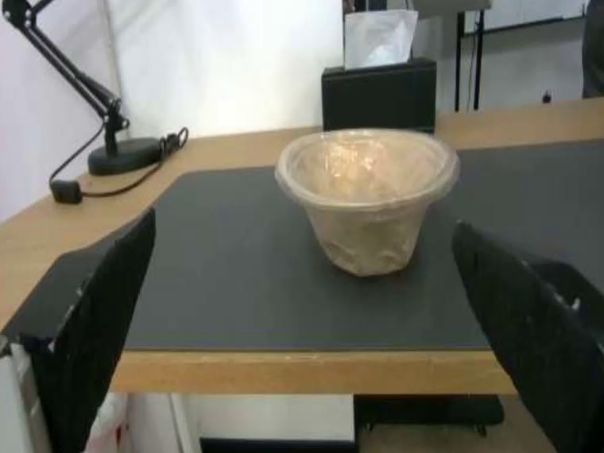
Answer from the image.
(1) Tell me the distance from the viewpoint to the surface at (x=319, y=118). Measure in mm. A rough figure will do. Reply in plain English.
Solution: 865 mm from the camera.
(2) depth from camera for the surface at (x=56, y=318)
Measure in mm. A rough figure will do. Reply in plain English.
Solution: Looks like 78 mm.
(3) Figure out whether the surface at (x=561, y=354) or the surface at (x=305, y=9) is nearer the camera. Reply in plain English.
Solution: The surface at (x=561, y=354) is in front.
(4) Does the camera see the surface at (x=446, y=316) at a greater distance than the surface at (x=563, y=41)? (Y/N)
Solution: N
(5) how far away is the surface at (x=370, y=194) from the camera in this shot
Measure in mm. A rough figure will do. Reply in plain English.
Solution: It's roughly 389 mm from the lens.
